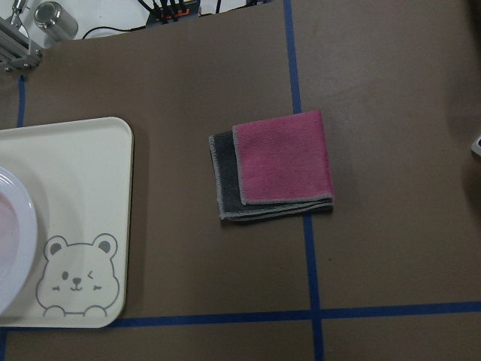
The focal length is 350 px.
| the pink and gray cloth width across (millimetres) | 136 |
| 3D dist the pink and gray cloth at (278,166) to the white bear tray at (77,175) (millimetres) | 262 |
